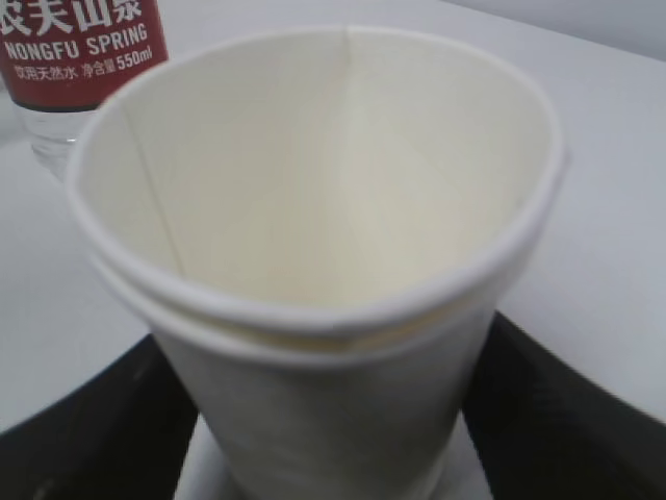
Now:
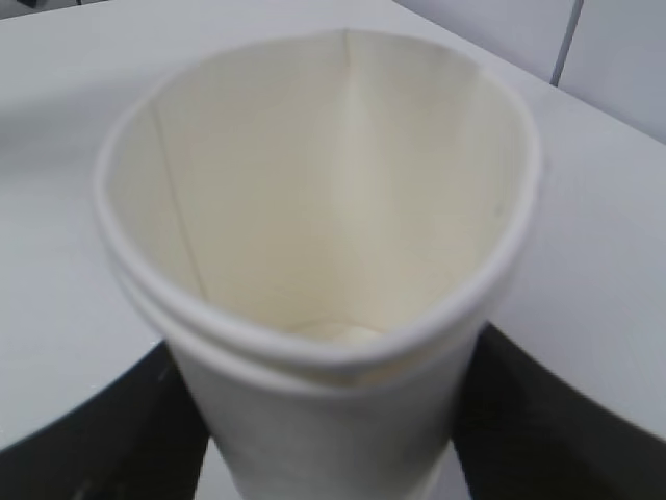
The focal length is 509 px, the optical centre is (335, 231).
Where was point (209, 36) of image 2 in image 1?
out of view
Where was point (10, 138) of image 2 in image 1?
out of view
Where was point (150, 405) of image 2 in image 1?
on the gripper
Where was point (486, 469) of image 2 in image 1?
on the gripper
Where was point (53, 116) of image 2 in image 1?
out of view
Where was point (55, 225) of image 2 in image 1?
out of view
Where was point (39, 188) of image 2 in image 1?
out of view
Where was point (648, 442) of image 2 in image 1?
on the gripper
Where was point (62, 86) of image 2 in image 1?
out of view
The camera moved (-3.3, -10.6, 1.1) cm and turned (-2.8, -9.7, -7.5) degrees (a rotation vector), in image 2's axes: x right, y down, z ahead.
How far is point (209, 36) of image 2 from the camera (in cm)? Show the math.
Same point in image 1: out of view, so can't triangulate
Depth ≈ 53.0 cm
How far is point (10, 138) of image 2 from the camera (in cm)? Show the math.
Same point in image 1: out of view, so can't triangulate
Depth ≈ 38.4 cm
